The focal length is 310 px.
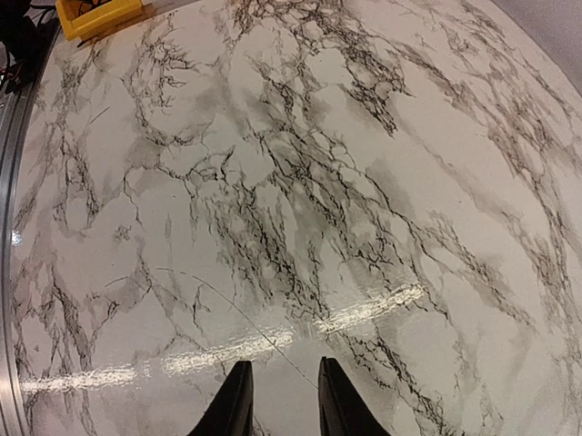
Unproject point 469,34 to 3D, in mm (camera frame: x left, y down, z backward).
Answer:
(-236, -229, -303)

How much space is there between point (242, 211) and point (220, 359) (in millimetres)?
107

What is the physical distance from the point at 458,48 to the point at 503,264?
9.98 inches

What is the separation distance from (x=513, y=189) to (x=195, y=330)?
0.279 metres

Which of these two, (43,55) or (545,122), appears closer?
(545,122)

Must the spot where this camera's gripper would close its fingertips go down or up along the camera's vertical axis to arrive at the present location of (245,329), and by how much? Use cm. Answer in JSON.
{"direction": "down", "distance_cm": 2.3}

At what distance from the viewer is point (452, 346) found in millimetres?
182

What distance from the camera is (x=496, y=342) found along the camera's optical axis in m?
0.178

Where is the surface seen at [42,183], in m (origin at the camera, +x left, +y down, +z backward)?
(0.250, -0.034, -0.259)

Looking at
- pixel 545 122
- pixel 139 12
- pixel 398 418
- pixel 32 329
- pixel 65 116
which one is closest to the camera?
pixel 398 418

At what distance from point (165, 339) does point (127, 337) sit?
32mm

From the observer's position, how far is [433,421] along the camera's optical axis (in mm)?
163

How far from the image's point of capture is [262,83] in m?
0.279

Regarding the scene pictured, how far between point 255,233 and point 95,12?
38.5 cm

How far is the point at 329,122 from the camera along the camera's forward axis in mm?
256

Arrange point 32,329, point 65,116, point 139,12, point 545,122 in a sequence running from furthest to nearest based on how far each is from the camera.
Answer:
point 139,12 > point 65,116 > point 545,122 > point 32,329

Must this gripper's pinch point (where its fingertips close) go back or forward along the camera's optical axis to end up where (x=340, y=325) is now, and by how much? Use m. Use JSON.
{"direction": "forward", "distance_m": 0.101}

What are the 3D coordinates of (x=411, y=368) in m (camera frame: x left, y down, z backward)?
(-0.085, 0.101, -0.179)

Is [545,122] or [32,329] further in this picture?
[545,122]

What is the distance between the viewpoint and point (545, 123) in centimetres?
24.7

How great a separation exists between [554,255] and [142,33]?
1.710 ft

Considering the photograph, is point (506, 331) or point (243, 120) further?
point (243, 120)

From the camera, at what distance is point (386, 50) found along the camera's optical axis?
0.291 metres

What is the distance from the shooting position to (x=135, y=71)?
1.007 ft

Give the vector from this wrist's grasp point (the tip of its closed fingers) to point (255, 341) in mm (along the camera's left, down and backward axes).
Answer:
(19, 31, -101)

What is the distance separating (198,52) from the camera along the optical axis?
0.308 m

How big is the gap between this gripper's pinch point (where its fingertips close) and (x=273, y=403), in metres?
0.109
